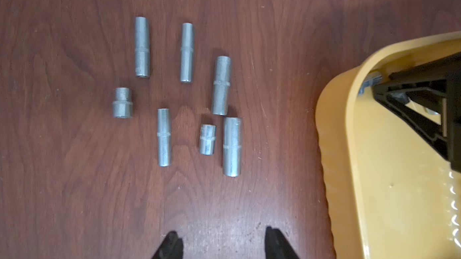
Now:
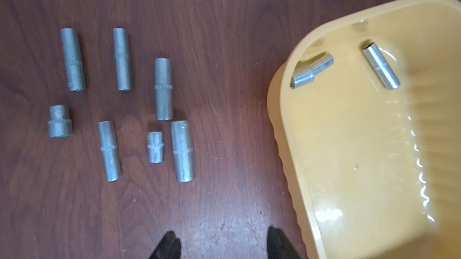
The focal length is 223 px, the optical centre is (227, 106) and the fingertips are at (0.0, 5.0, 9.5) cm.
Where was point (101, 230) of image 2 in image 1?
[145, 212]
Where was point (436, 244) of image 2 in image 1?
out of view
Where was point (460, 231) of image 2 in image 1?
out of view
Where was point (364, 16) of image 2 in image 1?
[433, 40]
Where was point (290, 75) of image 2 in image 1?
[358, 87]
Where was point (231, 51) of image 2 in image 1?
[286, 58]
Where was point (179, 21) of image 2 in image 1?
[241, 24]
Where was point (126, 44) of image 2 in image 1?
[192, 39]
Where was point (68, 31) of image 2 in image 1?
[141, 20]
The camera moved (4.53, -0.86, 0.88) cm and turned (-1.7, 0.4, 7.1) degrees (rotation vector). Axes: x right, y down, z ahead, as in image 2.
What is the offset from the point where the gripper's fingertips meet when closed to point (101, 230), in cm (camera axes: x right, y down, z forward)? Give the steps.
Same point in image 1: (145, 212)
Lens distortion: small
Corrected for the turn = (145, 212) rotated by (1.7, -0.4, -7.1) degrees = (158, 213)
Parallax in x = 158 − 101 = 57 px
Pixels from centre = 158 − 227 = -69 px
Depth = (focal length × move right − pixels from centre × move ahead) / parallax = (223 × 4.53 − (-69) × 0.88) / 57 = (1010.19 − (-60.72)) / 57 = 1070.91 / 57 = 18.8 cm
Right of the camera ≈ -10.6 cm
Down from the camera ≈ 9.8 cm
From the fingertips = (right, down, depth) − fingertips = (-10.6, 9.8, 18.8) − (0.0, 5.0, 9.5) = (-10.6, 4.8, 9.3) cm
Between the fingers? no
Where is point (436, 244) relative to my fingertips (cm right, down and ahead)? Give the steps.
Same point in image 1: out of view, so can't triangulate
Depth by eye ≈ 22.6 cm
Right of the camera ≈ 21.3 cm
Down from the camera ≈ 13.1 cm
From the fingertips = (right, down, depth) − fingertips = (21.3, 13.1, 22.6) − (0.0, 5.0, 9.5) = (21.3, 8.1, 13.1) cm
Between the fingers? no
